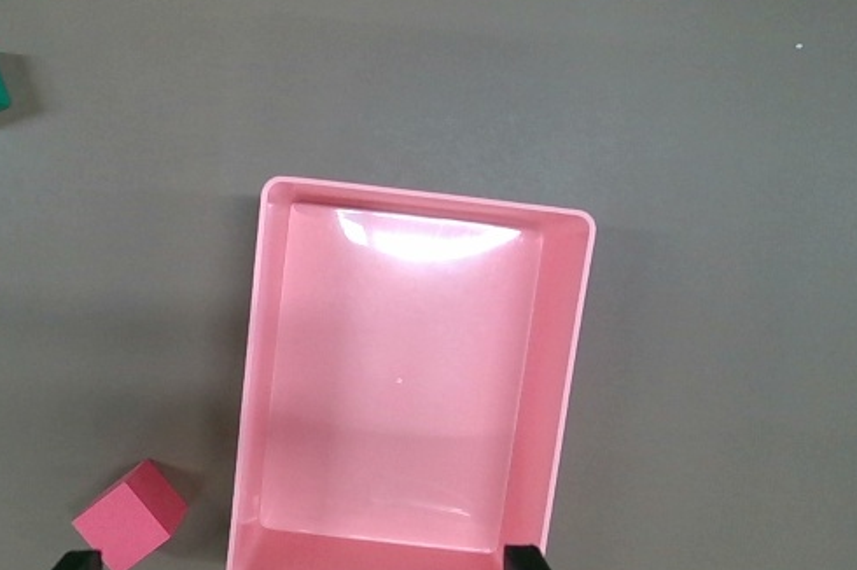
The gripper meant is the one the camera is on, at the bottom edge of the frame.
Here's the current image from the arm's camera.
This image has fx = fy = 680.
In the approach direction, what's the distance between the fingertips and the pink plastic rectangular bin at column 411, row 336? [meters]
0.43
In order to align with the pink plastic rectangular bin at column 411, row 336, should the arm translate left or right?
right
